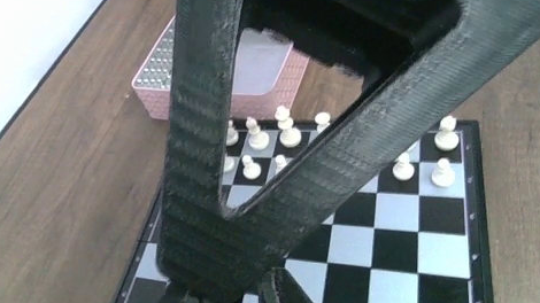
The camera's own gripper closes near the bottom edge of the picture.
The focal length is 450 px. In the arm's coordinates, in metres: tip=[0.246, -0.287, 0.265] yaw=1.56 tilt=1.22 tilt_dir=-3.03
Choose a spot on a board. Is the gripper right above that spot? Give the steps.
Board: at (394, 267)
Spot straight below the gripper: (232, 297)
Gap right in the picture: about 0.045 m
Gap up in the picture: about 0.110 m
Picture right, in the arm's axes = (cos(yaw), sin(yaw)) = (cos(1.56), sin(1.56)) = (0.011, 1.000)
Picture up, in the arm's axes = (-sin(yaw), cos(yaw)) = (-1.000, 0.011)
Move = gap right * picture right + gap up * picture up = 0.045 * (0.011, 1.000) + 0.110 * (-1.000, 0.011) = (-0.110, 0.046) m
Goal = tip + move = (0.246, -0.287) + (-0.110, 0.046) = (0.136, -0.241) m
Distance to move = sqrt((-0.110)^2 + 0.046^2) = 0.119 m
Lined up (within 0.02 m)? 0.119 >= 0.02, so no
